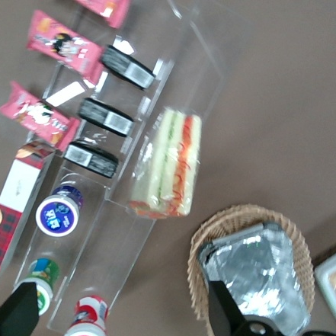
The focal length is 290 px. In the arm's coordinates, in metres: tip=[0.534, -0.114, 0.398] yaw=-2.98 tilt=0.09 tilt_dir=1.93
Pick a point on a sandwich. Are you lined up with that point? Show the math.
Sandwich: at (168, 163)
Spot straight below the gripper: (133, 189)
Gap right in the image ≈ 0.041 m
Gap up in the image ≈ 0.035 m
Image right, in the arm's axes = (cos(yaw), sin(yaw)) = (cos(-2.98), sin(-2.98)) = (-0.987, -0.161)
Image up, in the arm's axes = (-sin(yaw), cos(yaw)) = (0.161, -0.987)
Move = gap right × image right + gap up × image up = 0.041 × (-0.987, -0.161) + 0.035 × (0.161, -0.987) = (-0.035, -0.041) m
Target = tip + move = (0.534, -0.114) + (-0.035, -0.041) = (0.499, -0.155) m
Length of the move = √((-0.035)² + (-0.041)²) = 0.054 m
Lined up (within 0.02 m)? 0.054 ≥ 0.02, so no
